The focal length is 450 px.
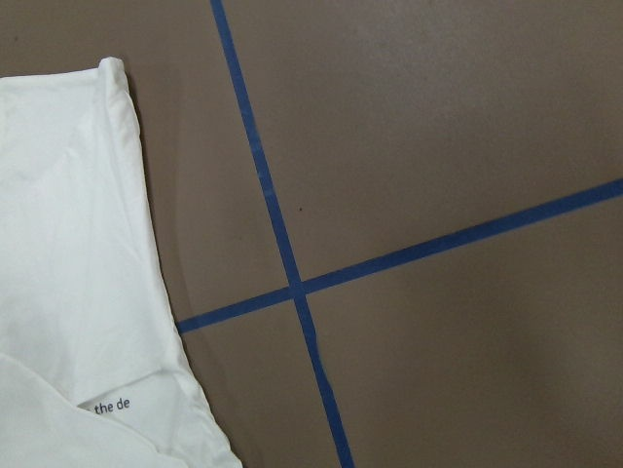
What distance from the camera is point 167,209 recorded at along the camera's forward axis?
14.81 inches

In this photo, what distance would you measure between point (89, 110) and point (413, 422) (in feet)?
1.221

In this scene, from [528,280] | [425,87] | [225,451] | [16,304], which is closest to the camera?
[528,280]

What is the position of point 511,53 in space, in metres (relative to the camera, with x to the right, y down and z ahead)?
(0.132, -0.119, 0.298)

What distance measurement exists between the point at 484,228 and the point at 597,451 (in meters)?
0.149

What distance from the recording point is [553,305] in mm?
281

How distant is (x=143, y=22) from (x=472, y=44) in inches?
11.00

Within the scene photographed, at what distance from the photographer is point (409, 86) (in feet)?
1.043

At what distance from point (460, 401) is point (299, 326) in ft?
0.396

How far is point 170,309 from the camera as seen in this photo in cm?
36.8

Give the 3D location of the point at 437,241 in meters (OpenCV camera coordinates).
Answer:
(0.085, 0.006, 0.305)

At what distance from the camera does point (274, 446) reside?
333 millimetres

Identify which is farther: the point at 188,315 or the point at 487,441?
the point at 188,315

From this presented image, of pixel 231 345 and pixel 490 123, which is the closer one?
pixel 490 123

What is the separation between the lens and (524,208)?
29.0 cm

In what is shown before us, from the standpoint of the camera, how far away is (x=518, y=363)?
0.936 feet

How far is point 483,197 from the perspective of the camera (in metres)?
0.298

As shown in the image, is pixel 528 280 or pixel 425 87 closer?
pixel 528 280

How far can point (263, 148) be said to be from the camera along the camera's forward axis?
0.351m

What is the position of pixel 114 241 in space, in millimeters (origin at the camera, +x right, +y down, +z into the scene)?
(-170, 8, 386)

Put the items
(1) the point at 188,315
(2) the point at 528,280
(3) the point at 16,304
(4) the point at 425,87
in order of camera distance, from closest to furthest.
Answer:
(2) the point at 528,280 < (4) the point at 425,87 < (1) the point at 188,315 < (3) the point at 16,304

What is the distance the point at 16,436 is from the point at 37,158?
0.843ft

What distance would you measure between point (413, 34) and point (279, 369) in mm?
261
